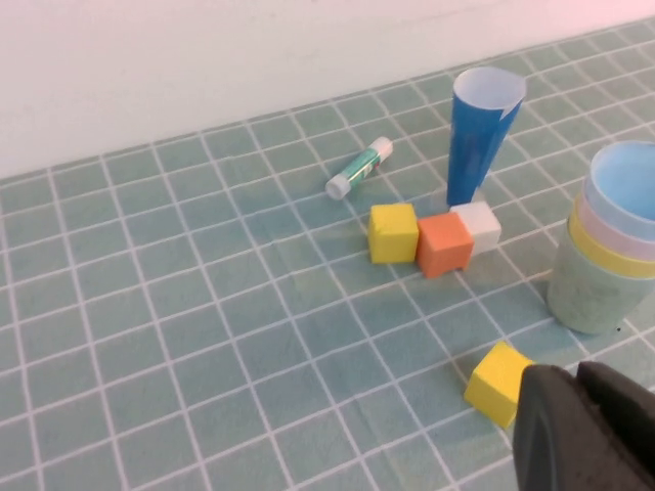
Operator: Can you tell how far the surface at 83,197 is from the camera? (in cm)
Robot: 59.4 cm from the camera.
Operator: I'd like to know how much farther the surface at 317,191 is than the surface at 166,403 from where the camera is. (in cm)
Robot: That's about 14.9 cm.
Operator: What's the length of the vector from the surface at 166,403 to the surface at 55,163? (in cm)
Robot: roughly 30.6 cm
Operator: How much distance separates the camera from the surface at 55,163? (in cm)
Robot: Around 62.4 cm.
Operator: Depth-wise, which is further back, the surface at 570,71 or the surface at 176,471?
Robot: Probably the surface at 570,71.
